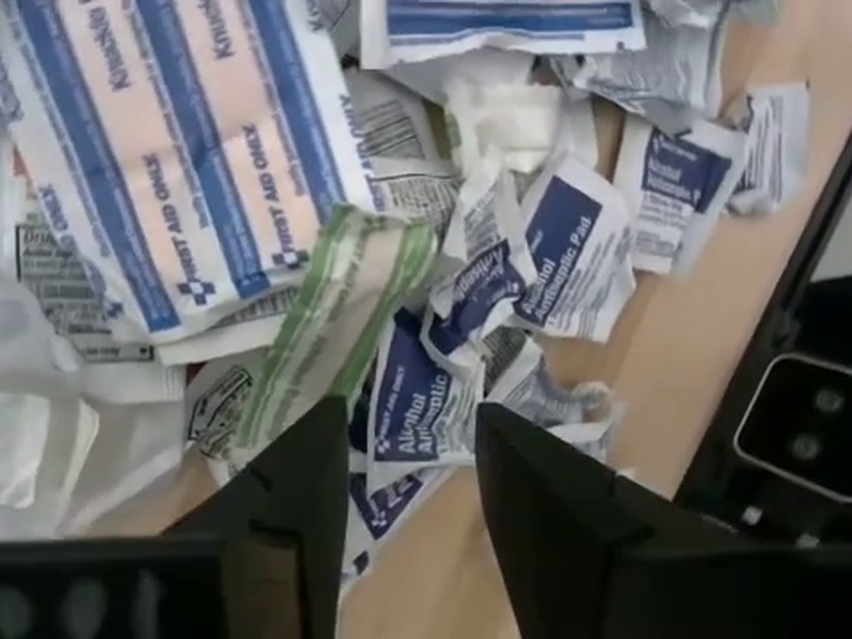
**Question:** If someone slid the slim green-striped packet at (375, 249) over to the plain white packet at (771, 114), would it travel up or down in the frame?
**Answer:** Up

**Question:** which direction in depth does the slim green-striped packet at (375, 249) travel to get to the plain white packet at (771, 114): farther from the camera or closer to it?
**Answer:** Farther

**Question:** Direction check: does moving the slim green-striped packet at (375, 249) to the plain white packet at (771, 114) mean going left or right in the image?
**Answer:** Right

